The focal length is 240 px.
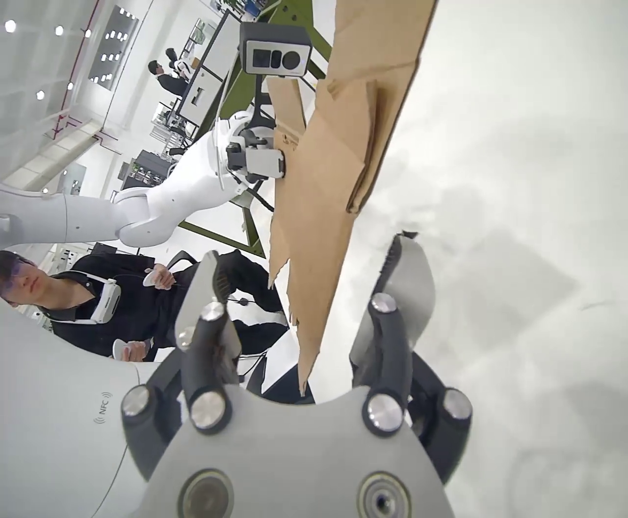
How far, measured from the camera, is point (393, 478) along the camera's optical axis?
0.155ft

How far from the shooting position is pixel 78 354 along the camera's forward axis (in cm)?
30.6

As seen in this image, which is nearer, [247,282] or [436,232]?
[436,232]

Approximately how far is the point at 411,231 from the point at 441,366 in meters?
0.153

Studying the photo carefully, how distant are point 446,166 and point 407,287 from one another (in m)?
0.262

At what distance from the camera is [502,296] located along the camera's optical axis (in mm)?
197

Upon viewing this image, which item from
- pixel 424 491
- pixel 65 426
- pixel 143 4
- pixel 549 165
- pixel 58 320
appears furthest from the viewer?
pixel 143 4

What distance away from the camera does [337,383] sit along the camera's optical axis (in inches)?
12.22

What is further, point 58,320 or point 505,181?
point 58,320

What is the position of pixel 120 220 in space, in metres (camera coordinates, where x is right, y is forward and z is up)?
(-0.323, 0.415, 0.055)

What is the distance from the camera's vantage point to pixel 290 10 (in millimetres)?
489

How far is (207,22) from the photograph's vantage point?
183.13 inches

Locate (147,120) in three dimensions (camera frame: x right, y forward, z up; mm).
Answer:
(-3459, 5175, 2968)

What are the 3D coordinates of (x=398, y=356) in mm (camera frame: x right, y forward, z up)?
(28, 67, -31)

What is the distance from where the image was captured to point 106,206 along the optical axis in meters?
0.414

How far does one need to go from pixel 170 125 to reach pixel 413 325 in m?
5.233

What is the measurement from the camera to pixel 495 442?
0.559ft

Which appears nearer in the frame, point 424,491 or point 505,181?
point 424,491

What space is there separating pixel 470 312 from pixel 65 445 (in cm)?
44.8

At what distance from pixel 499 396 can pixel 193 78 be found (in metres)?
1.858

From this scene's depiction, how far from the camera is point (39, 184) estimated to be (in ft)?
13.693

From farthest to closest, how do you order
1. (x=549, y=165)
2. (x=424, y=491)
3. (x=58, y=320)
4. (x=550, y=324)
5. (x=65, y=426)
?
(x=58, y=320) → (x=65, y=426) → (x=549, y=165) → (x=550, y=324) → (x=424, y=491)

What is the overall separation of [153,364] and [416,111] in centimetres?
57.3
